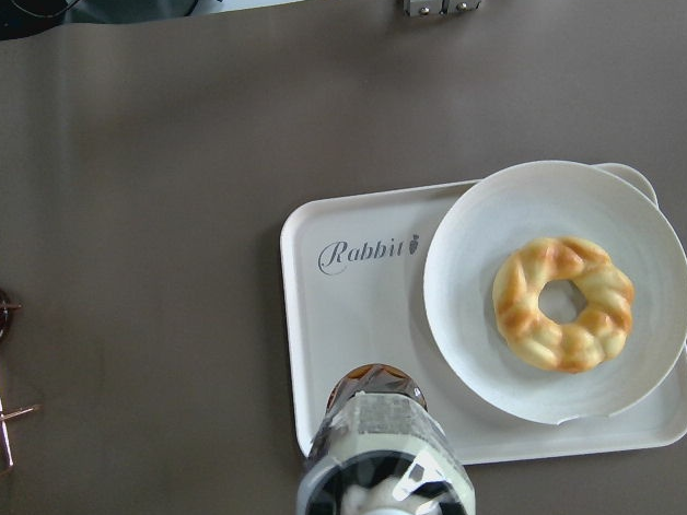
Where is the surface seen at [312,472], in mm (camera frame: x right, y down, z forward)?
(-9, 59, 139)

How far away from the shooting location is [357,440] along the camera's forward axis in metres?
0.139

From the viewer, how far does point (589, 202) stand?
1.329 feet

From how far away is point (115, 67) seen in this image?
1.564 ft

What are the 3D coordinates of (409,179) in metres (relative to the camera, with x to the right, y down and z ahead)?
(0.057, -0.067, 0.437)

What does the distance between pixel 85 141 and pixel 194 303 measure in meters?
0.187

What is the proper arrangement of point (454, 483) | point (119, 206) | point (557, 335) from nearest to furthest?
point (454, 483) < point (557, 335) < point (119, 206)

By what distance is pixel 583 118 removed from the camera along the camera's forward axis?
1.414 feet

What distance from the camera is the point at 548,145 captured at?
0.430 meters

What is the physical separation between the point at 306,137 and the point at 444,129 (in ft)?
0.398

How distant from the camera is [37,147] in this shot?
47.3cm

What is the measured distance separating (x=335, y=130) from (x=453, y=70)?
0.117 metres

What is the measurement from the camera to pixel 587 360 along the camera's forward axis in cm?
37.4

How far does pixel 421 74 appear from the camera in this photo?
0.449 m

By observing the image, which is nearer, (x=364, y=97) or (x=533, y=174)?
(x=533, y=174)

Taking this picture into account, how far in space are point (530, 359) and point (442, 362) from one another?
0.067 meters

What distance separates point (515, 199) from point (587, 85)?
0.125 meters

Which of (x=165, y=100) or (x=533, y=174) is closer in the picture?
(x=533, y=174)

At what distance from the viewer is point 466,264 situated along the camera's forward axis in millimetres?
414

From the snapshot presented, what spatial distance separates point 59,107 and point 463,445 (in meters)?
0.472

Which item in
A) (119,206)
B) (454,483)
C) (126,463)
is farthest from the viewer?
(119,206)

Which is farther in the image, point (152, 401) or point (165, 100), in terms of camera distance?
point (165, 100)

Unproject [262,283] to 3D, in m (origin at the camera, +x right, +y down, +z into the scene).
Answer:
(-0.070, 0.023, 0.436)
